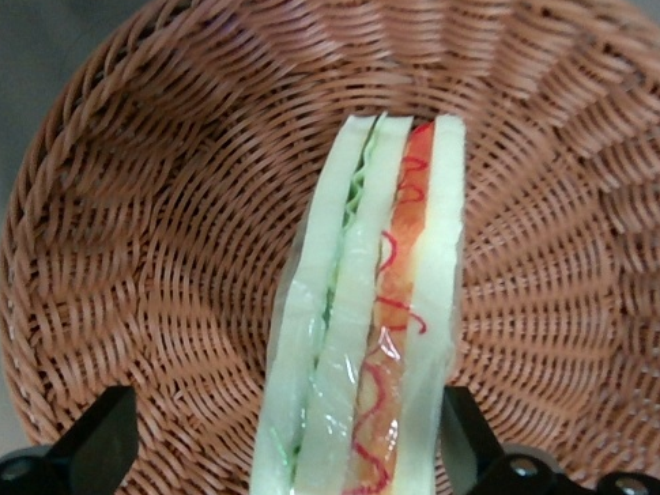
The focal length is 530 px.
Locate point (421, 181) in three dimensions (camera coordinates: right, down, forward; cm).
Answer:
(3.2, -2.3, 18.5)

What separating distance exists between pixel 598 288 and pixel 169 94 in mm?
196

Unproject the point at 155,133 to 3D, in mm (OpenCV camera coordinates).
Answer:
(-71, -46, 215)

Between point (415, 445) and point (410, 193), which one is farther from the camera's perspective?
point (410, 193)

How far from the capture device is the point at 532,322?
0.231 meters

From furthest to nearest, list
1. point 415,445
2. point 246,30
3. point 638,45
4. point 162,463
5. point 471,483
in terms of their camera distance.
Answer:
point 162,463, point 246,30, point 638,45, point 415,445, point 471,483

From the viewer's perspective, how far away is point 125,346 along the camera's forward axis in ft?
0.808

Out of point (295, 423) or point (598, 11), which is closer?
point (295, 423)

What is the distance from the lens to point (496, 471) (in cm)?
10.7

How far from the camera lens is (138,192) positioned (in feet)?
0.747

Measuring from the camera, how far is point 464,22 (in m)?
0.188

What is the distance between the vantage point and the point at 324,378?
0.493 ft

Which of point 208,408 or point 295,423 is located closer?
point 295,423

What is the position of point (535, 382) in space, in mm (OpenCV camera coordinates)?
(93, 61, 239)

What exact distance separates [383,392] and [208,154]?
0.443 ft

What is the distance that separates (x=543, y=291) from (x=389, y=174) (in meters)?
0.094

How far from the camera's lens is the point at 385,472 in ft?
0.463

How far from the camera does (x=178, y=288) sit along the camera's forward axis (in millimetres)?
246

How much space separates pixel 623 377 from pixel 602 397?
0.014 meters

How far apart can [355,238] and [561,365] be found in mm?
127

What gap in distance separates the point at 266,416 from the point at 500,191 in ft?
0.448

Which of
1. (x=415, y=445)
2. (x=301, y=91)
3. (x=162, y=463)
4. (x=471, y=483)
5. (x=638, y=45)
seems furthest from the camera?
(x=162, y=463)

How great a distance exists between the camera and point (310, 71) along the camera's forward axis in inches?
8.51
